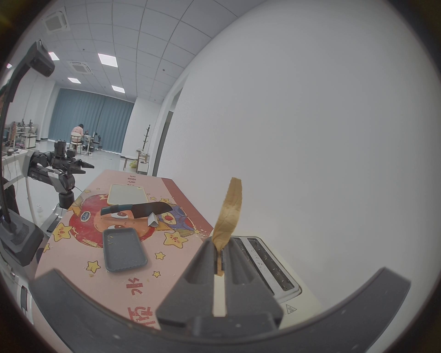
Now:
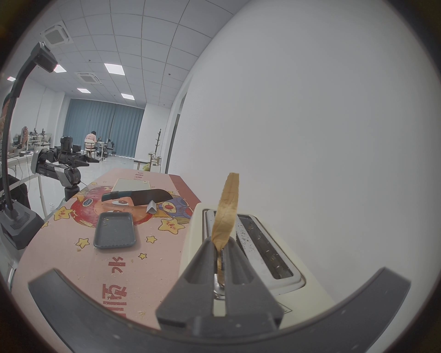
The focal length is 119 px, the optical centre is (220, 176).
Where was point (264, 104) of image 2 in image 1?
[268, 127]
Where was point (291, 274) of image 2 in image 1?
[293, 286]
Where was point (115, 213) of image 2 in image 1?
[118, 229]
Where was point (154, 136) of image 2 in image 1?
[142, 132]
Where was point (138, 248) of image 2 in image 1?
[150, 266]
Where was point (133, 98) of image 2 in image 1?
[123, 91]
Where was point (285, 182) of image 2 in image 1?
[283, 206]
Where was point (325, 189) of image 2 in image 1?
[316, 216]
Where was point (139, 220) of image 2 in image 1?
[143, 235]
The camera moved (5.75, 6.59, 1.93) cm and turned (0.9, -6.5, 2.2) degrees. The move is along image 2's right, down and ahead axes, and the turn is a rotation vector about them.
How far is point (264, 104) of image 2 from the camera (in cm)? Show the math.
Same point in image 1: (268, 127)
Lens distortion: too large to triangulate
Depth by eye ~ 34.0 cm
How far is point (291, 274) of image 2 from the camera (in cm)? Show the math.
Same point in image 1: (293, 286)
Lens distortion: too large to triangulate
Depth by eye ~ 8.6 cm
